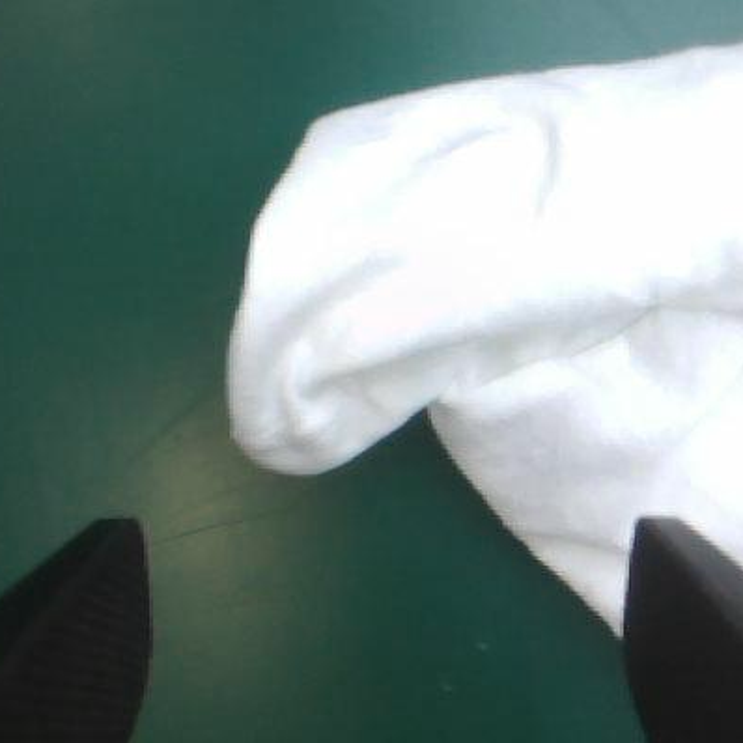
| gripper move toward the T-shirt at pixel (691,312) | right 60 millimetres, then up 12 millimetres, then forward 71 millimetres |
